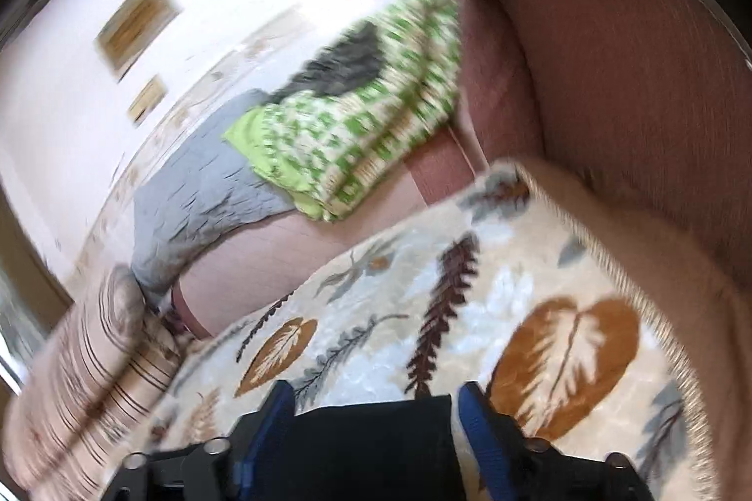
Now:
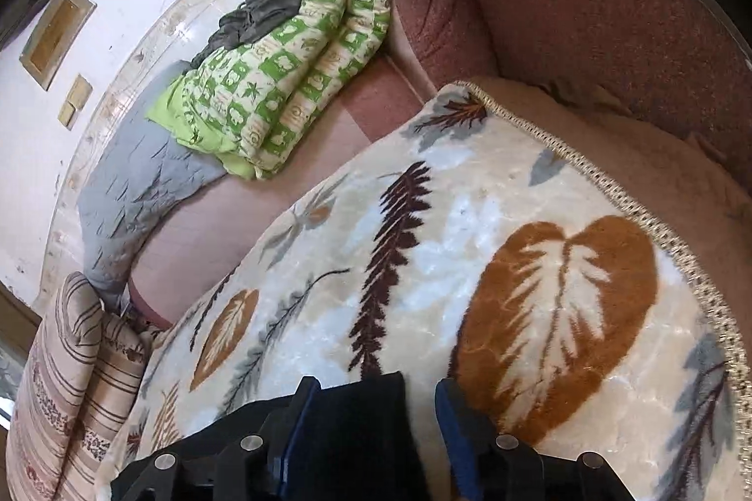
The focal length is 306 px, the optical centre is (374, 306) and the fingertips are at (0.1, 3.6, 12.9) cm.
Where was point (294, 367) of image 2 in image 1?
[360, 386]
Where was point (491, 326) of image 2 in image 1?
[517, 369]
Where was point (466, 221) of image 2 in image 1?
[506, 290]
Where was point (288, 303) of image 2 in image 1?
[350, 335]
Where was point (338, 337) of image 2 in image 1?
[398, 367]
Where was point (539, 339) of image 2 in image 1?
[550, 379]
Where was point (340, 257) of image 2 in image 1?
[401, 305]
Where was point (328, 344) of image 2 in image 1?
[389, 371]
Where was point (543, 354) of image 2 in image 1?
[552, 390]
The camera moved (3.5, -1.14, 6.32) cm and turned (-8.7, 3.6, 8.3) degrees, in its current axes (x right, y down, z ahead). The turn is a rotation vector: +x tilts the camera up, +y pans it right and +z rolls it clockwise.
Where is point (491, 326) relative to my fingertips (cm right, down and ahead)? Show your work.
Match in image 1: (517, 369)
Lens distortion: too large to triangulate
Depth by eye ~ 16.3 cm
Right of the camera ~ 6.5 cm
Down from the camera ~ 1.1 cm
From the fingertips = (right, down, depth) - fingertips = (6.5, 1.1, 16.3) - (0.1, 3.6, 12.9) = (6.4, -2.5, 3.4) cm
Between the fingers? no
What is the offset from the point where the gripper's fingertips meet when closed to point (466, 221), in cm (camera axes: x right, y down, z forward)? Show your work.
Match in image 1: (506, 290)
Lens distortion: too large to triangulate
Depth by eye ~ 21.7 cm
Right of the camera ~ 6.9 cm
Down from the camera ~ -6.4 cm
From the fingertips = (right, down, depth) - fingertips = (6.9, -6.4, 21.7) - (0.1, 3.6, 12.9) = (6.8, -10.0, 8.8) cm
Between the fingers? no
